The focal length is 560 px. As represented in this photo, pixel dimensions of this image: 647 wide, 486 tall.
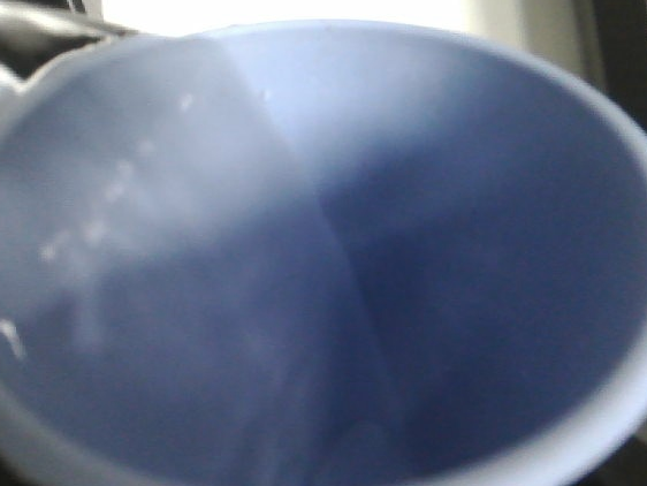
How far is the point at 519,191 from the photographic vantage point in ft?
0.337

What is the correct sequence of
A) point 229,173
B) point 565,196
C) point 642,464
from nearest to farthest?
1. point 642,464
2. point 565,196
3. point 229,173

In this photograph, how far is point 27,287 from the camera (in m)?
0.094

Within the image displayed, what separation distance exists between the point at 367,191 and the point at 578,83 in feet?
0.153

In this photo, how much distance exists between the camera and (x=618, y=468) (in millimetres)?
68

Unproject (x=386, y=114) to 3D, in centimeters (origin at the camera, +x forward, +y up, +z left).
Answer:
(11.3, 2.6, -1.3)

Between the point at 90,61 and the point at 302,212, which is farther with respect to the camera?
the point at 302,212

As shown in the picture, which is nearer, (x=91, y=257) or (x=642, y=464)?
(x=642, y=464)

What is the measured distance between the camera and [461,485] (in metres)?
0.067

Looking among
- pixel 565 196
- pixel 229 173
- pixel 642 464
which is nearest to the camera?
pixel 642 464

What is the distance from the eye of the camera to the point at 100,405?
10.1 cm

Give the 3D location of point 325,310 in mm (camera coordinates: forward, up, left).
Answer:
(137, -16, 0)

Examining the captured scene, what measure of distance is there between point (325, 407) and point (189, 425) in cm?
3.3

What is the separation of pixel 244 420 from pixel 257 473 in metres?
0.011

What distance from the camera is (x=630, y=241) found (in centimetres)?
8.5

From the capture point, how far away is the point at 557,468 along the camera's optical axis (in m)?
0.070

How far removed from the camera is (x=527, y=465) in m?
0.070

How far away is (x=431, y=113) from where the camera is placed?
10.9cm

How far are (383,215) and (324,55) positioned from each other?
0.121 feet

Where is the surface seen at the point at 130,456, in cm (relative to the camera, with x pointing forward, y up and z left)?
(10.4, -3.9, 3.5)

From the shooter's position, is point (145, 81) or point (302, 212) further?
point (302, 212)

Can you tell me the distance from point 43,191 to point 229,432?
0.064 metres

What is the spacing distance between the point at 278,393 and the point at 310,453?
15 millimetres
